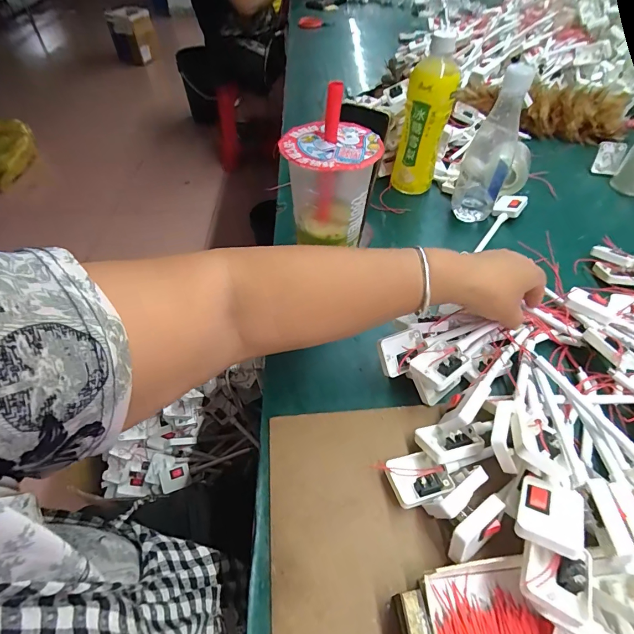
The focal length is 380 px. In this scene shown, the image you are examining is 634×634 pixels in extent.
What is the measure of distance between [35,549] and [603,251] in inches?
23.82

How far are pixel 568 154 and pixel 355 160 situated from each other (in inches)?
22.60

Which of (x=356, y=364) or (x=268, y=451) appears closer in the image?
(x=268, y=451)

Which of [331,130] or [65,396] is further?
[331,130]

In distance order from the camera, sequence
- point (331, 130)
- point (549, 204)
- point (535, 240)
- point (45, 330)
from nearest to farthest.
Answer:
point (45, 330)
point (331, 130)
point (535, 240)
point (549, 204)

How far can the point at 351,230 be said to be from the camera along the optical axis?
14.75 inches

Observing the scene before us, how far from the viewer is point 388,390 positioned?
38.9cm

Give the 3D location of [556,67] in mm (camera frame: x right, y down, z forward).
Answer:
(479, -500, 757)

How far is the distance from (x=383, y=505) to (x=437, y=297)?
17.7cm

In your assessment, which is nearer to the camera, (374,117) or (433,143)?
(374,117)

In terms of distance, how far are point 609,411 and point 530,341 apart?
8.9 cm

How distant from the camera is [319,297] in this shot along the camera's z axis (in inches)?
11.32

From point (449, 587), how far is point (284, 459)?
15.5cm

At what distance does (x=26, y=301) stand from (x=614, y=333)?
0.48 meters

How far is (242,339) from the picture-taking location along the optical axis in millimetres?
267

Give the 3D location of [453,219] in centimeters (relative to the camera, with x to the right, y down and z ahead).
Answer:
(20.6, -14.7, 57.0)

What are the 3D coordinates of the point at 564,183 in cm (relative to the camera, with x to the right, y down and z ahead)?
(41.6, -22.4, 63.6)

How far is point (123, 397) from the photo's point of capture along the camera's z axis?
19.3 cm

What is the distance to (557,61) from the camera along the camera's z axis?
29.81 inches

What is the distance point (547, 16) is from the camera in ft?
2.48

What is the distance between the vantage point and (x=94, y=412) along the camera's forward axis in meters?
0.18

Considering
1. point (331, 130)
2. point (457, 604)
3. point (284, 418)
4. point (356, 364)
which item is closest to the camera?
point (457, 604)

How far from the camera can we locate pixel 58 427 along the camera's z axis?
0.552 feet
